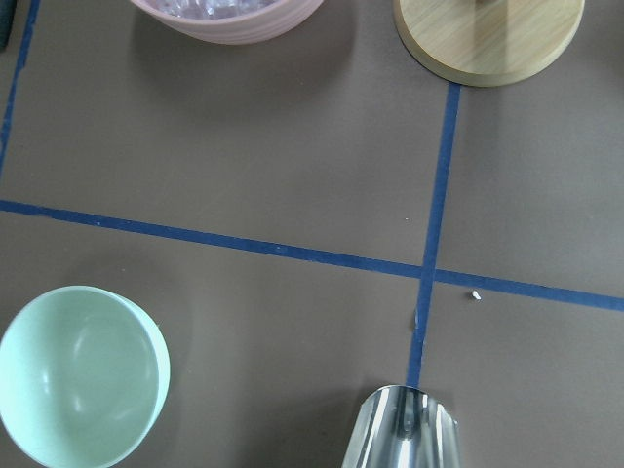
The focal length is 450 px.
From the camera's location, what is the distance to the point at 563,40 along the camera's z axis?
0.351 metres

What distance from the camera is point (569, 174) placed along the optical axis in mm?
353

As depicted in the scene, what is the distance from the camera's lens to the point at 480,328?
0.350 metres

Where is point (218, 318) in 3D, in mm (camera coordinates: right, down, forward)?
(-79, 72, 379)

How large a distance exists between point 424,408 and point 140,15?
41.9cm

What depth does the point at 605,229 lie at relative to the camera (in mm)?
345

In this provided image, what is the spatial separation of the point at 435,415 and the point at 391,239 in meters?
0.138

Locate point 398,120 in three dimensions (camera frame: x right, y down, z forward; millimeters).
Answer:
(71, -93, 375)

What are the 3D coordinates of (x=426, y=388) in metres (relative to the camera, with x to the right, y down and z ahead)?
(0.088, 0.122, 0.351)

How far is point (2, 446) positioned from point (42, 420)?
0.200 ft

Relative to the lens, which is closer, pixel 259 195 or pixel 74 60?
pixel 259 195

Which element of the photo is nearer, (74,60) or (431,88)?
(431,88)

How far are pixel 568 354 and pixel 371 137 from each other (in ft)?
0.744

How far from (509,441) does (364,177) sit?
23.1 centimetres

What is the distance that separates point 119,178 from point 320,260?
0.639 ft

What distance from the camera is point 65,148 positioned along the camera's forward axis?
41.2 cm

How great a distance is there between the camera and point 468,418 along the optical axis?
0.346 m

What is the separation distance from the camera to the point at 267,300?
1.229ft

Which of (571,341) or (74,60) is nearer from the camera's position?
(571,341)

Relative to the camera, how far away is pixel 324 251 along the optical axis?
37.2 centimetres

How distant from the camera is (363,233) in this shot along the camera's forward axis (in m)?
0.369
